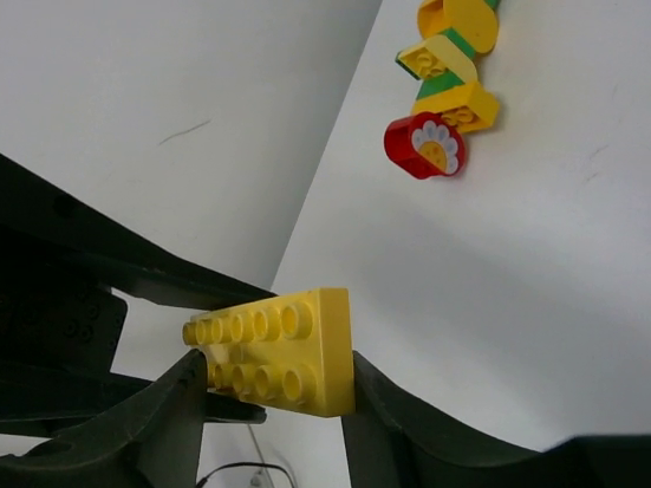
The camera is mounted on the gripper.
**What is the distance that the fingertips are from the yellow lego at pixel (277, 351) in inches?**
about 0.6 inches

